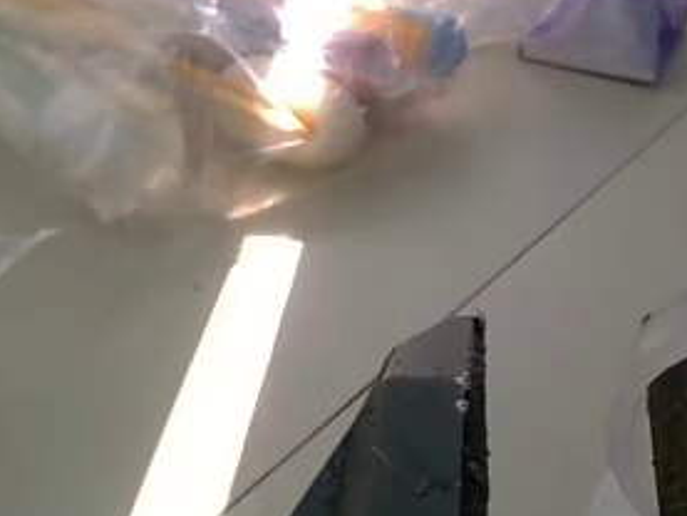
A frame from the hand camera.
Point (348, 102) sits 516 mm from the camera.
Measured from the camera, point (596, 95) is 609 mm away.
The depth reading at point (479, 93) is 605 mm.
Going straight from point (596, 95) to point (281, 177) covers 224 mm.
